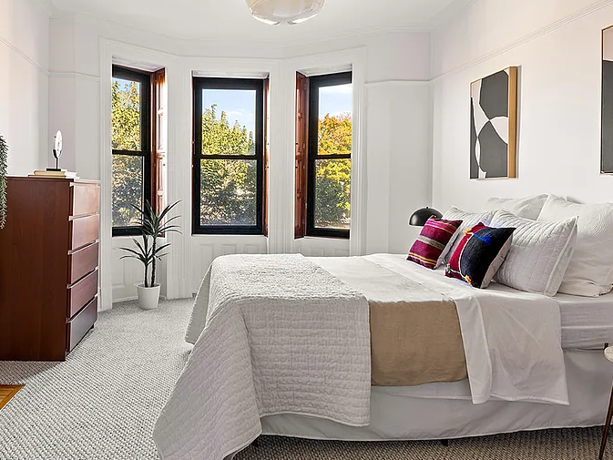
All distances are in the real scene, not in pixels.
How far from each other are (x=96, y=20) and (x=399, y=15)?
2721 mm

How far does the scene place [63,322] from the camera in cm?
355

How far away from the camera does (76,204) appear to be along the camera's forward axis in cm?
367

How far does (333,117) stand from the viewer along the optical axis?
5.78 m

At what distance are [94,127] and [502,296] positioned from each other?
370 centimetres

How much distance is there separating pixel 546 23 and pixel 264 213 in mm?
3221

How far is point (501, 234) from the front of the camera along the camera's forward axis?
10.1ft

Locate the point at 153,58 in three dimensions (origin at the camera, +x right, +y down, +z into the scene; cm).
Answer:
(-152, -170, 528)

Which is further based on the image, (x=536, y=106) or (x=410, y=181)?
(x=410, y=181)

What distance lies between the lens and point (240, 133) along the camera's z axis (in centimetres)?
595

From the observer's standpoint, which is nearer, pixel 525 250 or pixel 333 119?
pixel 525 250

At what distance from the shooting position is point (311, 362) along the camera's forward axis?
2.43 meters

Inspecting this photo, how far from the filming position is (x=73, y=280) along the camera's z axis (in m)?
3.65

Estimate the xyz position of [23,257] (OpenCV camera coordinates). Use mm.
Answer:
(-1868, 183, 3468)

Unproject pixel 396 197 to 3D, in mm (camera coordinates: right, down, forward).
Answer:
(815, -313, 5341)

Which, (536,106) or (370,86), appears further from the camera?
(370,86)

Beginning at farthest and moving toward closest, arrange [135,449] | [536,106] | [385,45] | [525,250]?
[385,45], [536,106], [525,250], [135,449]

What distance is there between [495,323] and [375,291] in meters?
0.54

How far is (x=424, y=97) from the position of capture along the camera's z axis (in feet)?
17.5

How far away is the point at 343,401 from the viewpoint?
2.44 meters

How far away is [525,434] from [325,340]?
3.67ft

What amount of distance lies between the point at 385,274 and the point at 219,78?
3.38m

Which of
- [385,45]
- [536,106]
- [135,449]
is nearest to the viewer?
[135,449]
